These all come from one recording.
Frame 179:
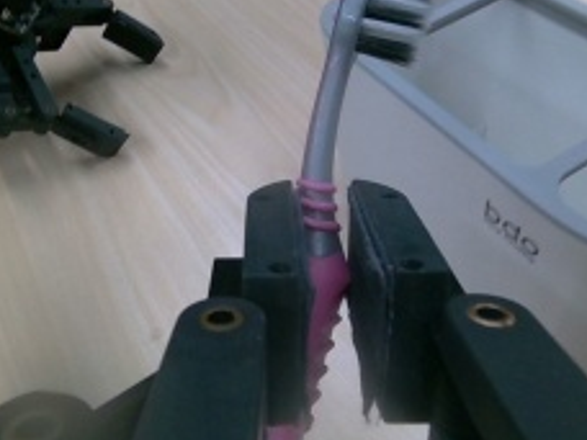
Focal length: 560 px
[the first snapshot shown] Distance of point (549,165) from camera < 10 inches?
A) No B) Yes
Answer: B) Yes
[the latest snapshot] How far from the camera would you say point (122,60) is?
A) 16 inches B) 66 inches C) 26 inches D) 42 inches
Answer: A) 16 inches
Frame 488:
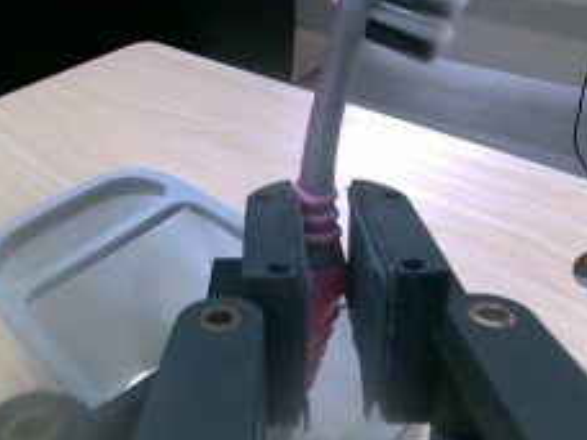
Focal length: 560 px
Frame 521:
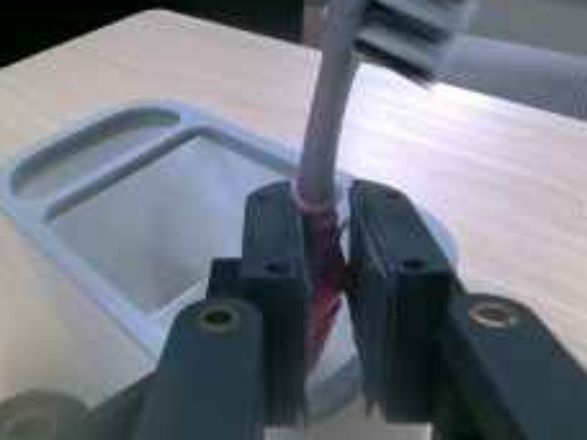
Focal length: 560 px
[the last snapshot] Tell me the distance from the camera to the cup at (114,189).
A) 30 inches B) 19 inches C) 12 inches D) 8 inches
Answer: D) 8 inches
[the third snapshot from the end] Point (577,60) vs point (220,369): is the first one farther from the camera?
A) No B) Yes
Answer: B) Yes
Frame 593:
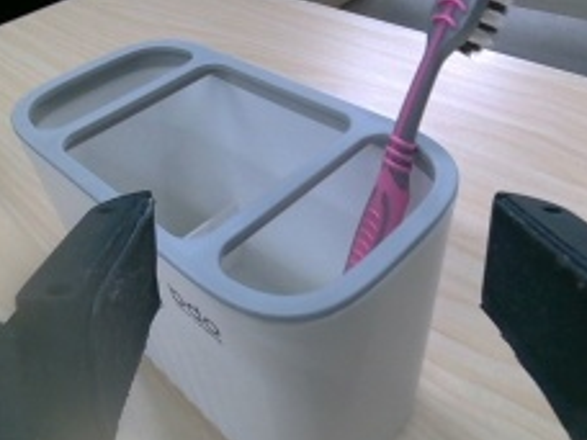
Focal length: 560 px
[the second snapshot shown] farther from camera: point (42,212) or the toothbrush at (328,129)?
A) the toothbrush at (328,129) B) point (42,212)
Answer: B) point (42,212)
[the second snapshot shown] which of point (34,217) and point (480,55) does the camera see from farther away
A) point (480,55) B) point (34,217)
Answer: A) point (480,55)
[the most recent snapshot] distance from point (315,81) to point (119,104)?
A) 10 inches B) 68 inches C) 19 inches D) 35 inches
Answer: A) 10 inches
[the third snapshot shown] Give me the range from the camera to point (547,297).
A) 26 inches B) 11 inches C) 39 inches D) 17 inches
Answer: B) 11 inches
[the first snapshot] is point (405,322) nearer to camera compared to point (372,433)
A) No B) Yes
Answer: B) Yes
